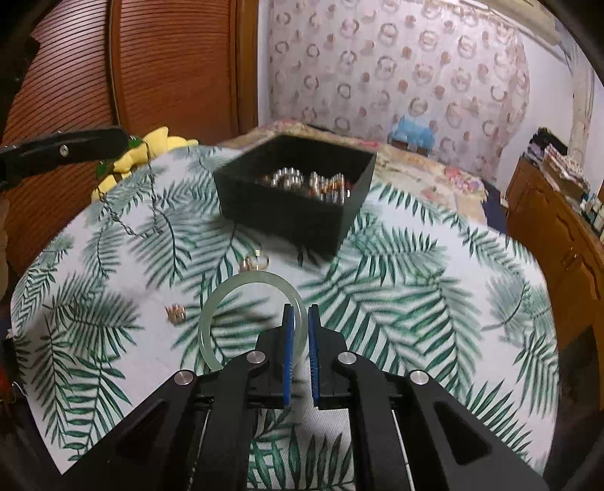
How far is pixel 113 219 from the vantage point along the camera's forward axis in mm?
243

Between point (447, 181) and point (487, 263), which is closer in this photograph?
point (487, 263)

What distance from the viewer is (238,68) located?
3.289ft

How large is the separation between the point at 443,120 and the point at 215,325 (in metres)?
2.088

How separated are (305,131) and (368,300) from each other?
1355mm

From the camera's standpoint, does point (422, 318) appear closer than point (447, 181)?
Yes

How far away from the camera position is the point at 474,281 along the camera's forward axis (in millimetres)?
185

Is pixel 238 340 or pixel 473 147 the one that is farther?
pixel 473 147

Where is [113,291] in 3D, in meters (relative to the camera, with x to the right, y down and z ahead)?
(-0.180, 0.035, 0.168)

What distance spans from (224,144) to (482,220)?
4.157 feet

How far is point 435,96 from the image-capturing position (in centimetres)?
130.2

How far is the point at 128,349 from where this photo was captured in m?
0.134

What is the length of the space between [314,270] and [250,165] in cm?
14.1

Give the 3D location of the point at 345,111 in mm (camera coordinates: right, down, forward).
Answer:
(399, -1266, 1743)

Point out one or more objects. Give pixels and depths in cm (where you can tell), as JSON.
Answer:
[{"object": "gold ring", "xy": [256, 261]}, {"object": "pale green jade bangle", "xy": [226, 302]}, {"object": "black open box", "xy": [298, 219], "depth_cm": 19.0}, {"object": "small gold earring", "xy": [175, 313], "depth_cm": 15.7}]

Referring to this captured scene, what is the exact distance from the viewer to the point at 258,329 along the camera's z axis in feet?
0.514

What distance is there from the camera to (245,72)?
1.060 metres

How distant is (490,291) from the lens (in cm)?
17.6
